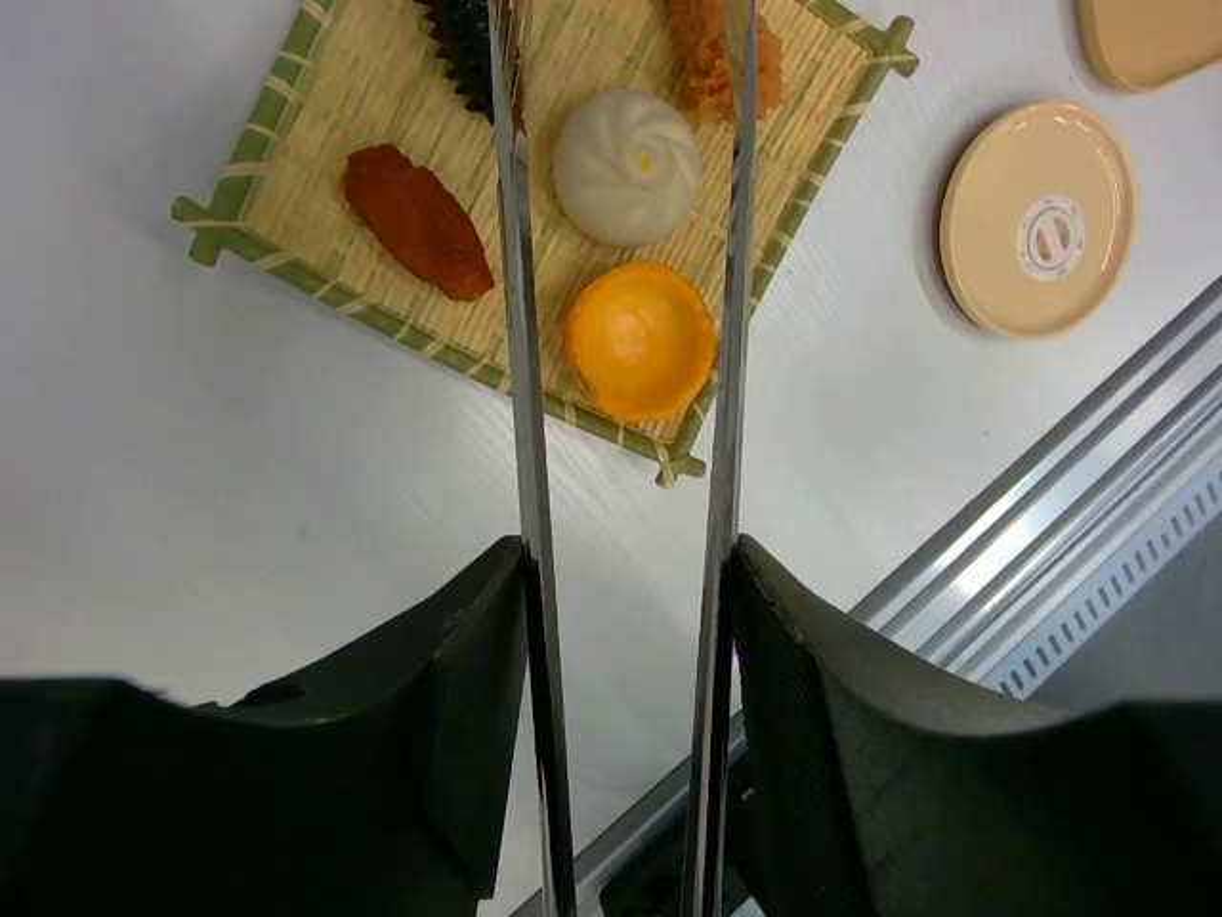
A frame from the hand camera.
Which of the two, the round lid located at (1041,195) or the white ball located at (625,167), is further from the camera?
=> Farther: the round lid
